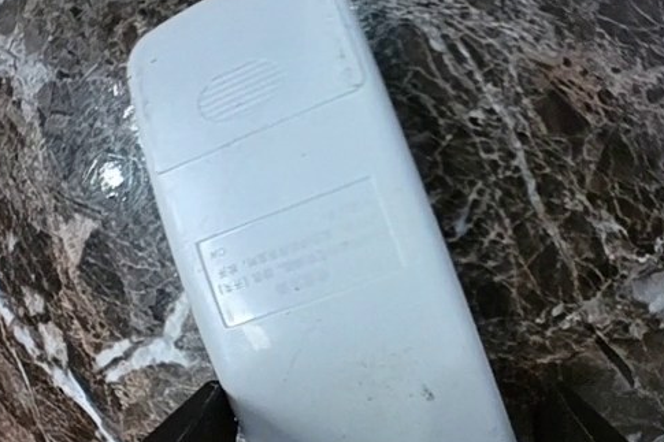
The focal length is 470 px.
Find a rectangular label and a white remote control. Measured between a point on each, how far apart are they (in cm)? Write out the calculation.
Rectangular label: pixel (296, 256), depth ≈ 8.5 cm
White remote control: pixel (333, 315), depth ≈ 8.3 cm
Difference in the image plane ≈ 1.3 cm
Depth difference = 8.5 - 8.3 = 0.2 cm
Distance = √(difference in the image plane² + depth difference²) = √(1.3² + 0.2²) = 1.3 cm
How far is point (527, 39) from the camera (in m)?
0.104
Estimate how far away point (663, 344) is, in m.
0.095
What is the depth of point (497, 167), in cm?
10.2
